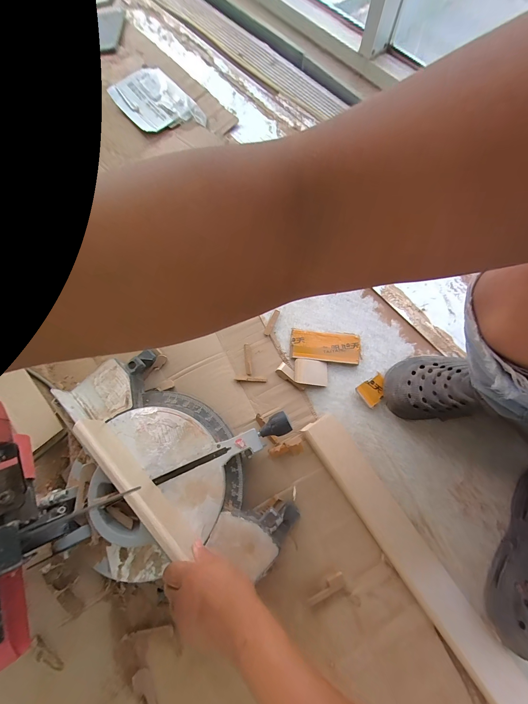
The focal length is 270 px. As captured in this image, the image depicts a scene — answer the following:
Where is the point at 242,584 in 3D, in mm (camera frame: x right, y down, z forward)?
(-26, 286, 333)

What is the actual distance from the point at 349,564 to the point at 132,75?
125.2 cm

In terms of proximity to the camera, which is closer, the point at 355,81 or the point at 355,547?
the point at 355,547

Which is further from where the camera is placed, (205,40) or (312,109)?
(205,40)

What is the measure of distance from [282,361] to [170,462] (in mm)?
288

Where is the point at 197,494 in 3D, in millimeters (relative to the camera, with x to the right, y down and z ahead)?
(-106, 227, 433)

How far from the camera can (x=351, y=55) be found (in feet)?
2.598

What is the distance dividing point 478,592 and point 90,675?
0.626 m

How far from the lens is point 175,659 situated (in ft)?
1.430

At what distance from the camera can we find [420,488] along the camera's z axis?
1.659 feet

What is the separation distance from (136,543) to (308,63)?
1.199 metres

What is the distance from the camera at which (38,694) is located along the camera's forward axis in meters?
0.380

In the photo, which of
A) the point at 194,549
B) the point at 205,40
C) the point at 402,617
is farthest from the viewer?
the point at 205,40

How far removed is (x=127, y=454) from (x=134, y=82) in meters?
0.953

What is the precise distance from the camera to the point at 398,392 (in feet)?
1.675

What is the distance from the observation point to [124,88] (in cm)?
72.7

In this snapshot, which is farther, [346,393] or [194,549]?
[346,393]

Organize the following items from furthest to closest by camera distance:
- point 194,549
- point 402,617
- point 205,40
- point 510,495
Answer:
point 205,40, point 510,495, point 402,617, point 194,549

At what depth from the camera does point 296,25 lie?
848mm

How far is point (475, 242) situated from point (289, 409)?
0.465m

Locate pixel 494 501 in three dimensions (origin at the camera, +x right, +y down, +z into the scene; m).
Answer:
(0.424, 0.275, 0.499)

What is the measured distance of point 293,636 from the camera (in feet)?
1.443

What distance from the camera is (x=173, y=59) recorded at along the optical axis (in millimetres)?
804
